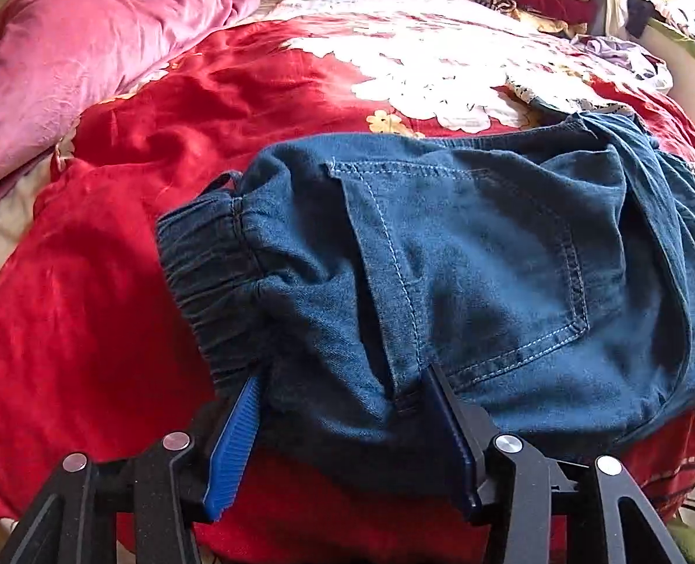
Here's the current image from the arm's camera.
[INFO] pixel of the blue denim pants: 457,265
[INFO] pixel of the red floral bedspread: 96,277
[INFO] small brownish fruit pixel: Small brownish fruit not visible
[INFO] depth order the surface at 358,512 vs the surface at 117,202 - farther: surface at 117,202
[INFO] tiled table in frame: No
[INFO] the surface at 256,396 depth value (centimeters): 10.4
